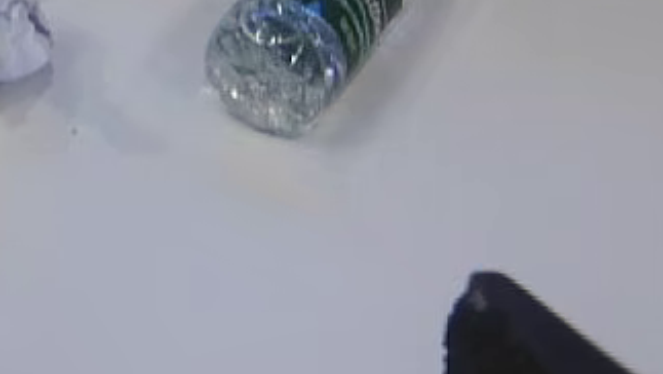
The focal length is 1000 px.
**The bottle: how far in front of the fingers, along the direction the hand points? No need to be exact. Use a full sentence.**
The approach-axis offset between the TCP and the bottle is 0.29 m.

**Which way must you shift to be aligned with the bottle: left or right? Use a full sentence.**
From the hand's current position, the bottle is to the right.

